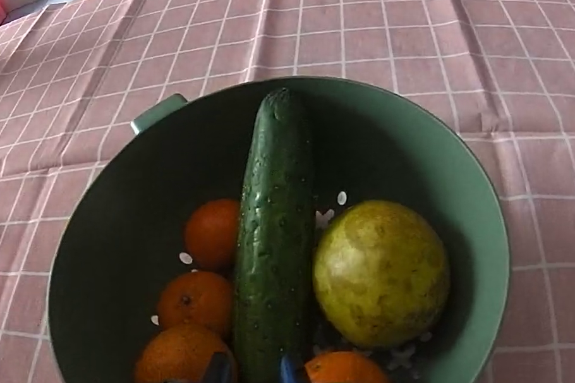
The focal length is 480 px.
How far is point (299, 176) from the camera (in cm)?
21.6
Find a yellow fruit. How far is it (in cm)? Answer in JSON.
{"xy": [381, 272], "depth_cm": 18.6}
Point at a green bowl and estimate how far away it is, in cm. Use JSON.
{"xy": [378, 146], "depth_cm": 22.6}
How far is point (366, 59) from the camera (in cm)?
34.4
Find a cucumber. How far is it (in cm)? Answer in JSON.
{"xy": [272, 289], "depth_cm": 21.2}
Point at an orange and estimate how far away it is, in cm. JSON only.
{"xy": [209, 232], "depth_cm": 24.5}
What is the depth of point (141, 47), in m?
0.43
